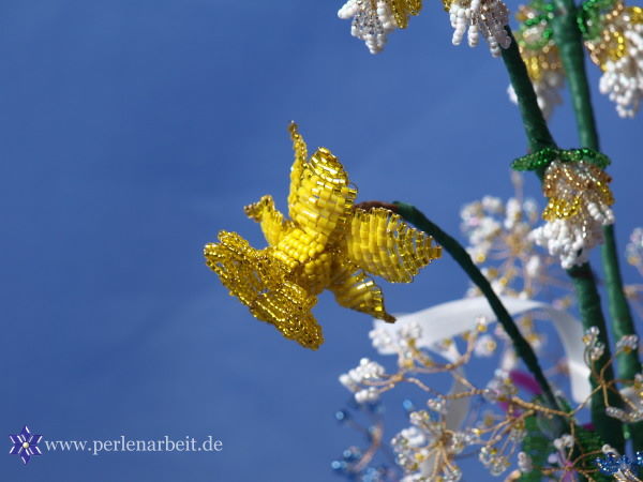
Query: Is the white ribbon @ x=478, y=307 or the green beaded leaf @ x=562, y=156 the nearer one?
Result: green beaded leaf
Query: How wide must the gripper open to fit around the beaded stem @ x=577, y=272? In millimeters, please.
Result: 5
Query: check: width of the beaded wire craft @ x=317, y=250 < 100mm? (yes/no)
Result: yes
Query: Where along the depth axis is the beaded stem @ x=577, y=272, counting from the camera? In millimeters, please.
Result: 359
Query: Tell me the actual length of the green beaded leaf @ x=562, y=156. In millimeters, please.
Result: 23
